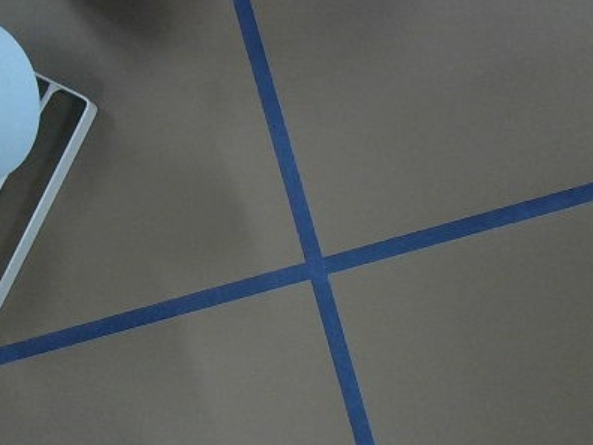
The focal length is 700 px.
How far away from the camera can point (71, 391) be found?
1.308 feet

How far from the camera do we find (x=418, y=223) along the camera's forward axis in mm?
398

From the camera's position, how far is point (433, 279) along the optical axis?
39.6cm

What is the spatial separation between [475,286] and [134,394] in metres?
0.204

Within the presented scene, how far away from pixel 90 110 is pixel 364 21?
168 millimetres

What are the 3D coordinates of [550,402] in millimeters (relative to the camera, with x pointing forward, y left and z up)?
(388, -140, -99)

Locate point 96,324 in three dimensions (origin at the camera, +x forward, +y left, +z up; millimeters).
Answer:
(401, 116, -59)

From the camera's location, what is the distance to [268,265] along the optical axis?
0.400 metres

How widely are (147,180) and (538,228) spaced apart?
0.225 m

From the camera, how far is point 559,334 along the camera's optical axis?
39.0 cm

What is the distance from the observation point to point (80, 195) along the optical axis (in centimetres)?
40.8

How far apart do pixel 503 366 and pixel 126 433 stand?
0.217 metres

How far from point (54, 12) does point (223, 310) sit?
0.206m

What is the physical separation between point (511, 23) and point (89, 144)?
255mm

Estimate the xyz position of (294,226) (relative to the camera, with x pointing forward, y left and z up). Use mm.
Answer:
(401, 1, -3)

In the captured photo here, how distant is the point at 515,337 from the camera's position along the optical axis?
0.391 m

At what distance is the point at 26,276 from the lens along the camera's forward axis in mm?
405

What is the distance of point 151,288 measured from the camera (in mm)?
402
